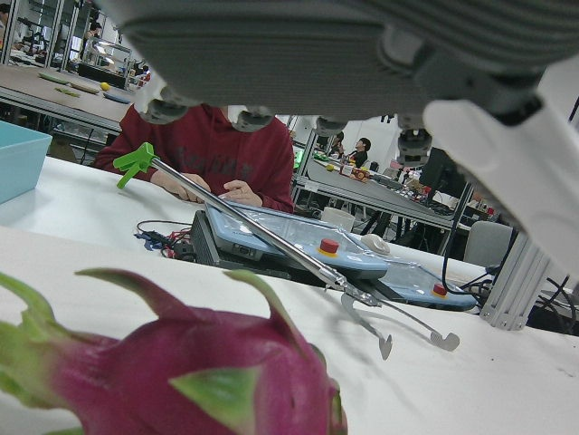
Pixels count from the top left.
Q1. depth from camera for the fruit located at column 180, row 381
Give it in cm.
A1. It's 15.9 cm away.

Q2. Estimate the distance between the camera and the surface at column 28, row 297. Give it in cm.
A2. It's 20.5 cm away.

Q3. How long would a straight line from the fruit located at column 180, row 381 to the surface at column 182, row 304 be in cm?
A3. Around 4.4 cm.

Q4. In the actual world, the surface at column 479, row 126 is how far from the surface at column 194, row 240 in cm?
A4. roughly 66.4 cm

